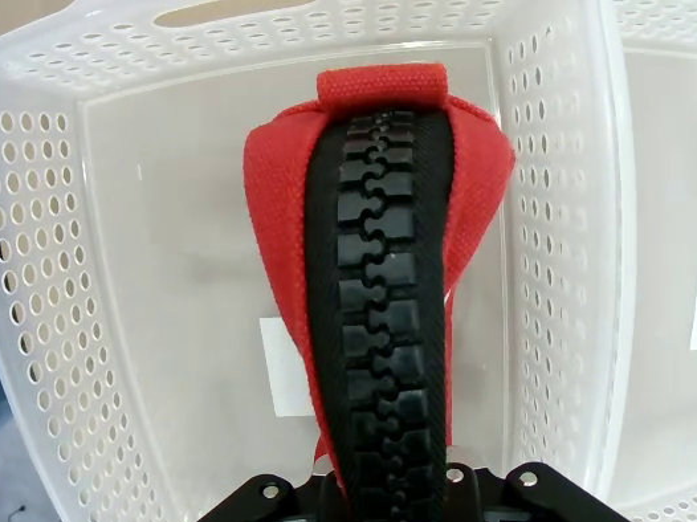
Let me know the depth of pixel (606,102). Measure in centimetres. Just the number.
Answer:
11.4
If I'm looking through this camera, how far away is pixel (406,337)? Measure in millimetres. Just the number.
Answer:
79
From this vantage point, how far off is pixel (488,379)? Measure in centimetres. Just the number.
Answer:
21.2
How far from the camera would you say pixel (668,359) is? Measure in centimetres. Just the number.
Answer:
20.7
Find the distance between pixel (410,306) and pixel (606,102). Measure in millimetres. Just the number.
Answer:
87
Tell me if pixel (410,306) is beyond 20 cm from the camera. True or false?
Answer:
false
